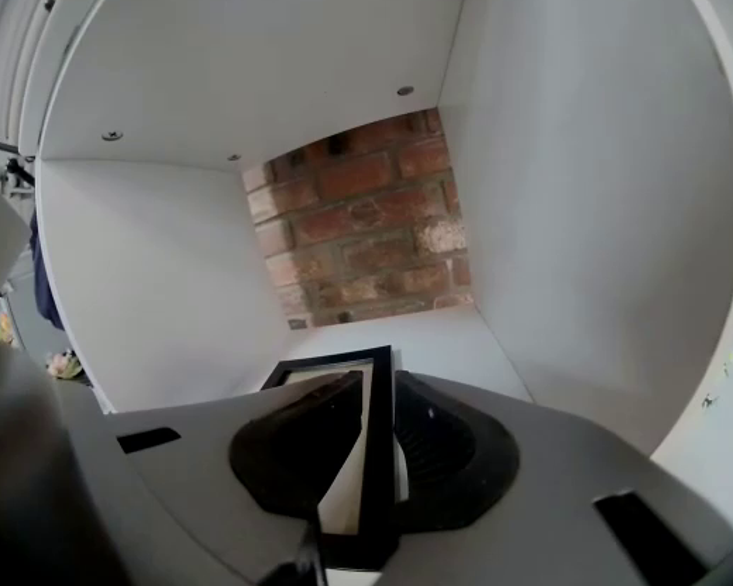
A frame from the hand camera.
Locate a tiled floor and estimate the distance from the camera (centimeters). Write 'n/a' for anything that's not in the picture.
n/a
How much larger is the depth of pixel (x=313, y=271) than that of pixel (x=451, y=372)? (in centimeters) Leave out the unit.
19.1
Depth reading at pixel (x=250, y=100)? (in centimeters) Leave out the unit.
10.4
